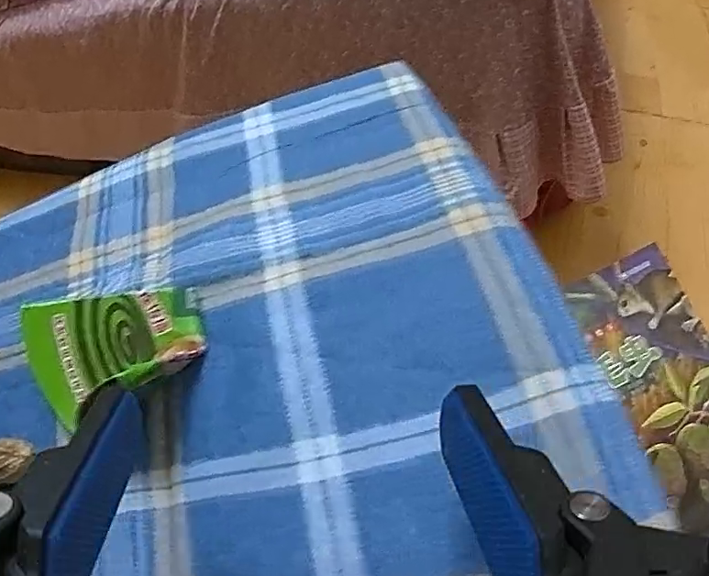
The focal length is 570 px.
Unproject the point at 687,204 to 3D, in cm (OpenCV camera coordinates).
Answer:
(56.4, -12.7, 82.2)

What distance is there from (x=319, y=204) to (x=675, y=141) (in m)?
0.952

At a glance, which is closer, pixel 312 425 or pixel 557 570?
pixel 557 570

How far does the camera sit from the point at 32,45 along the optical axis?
0.763m

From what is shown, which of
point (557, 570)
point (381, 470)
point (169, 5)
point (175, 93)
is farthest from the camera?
point (175, 93)

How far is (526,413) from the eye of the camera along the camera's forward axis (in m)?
0.151

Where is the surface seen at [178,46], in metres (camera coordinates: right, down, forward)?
(-0.237, -0.332, 0.696)

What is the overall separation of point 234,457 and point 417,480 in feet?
0.179

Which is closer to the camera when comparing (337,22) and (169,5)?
(337,22)

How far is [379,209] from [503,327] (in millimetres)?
65

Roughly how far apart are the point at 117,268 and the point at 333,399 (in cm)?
10.9

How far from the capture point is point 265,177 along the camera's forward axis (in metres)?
0.224

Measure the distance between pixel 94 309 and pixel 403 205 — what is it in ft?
0.382

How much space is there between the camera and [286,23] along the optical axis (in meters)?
0.615

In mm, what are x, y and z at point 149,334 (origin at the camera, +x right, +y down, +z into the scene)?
(-70, 17, 184)

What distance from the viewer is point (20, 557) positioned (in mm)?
66

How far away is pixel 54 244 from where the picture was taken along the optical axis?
0.229 m

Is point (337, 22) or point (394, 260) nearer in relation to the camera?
point (394, 260)

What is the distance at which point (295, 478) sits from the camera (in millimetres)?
154

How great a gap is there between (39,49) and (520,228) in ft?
2.931

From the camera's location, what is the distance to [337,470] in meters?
0.153

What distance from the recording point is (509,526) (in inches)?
3.32

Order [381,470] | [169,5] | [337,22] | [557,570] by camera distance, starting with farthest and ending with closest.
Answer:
[169,5], [337,22], [381,470], [557,570]
